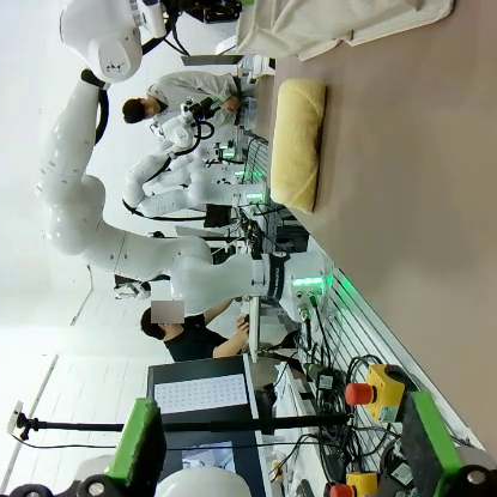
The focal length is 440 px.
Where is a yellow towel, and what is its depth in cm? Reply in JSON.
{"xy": [299, 144], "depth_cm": 67.5}
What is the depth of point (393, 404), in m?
0.679
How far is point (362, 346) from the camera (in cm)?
89.0
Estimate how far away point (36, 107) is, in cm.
456.5
